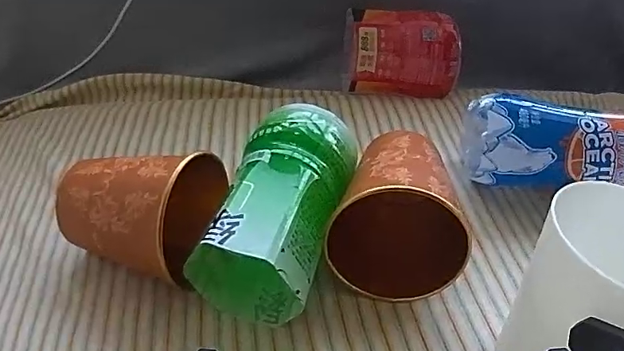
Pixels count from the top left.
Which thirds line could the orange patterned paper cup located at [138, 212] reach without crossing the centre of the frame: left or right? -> Left.
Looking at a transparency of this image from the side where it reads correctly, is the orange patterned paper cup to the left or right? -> Left.
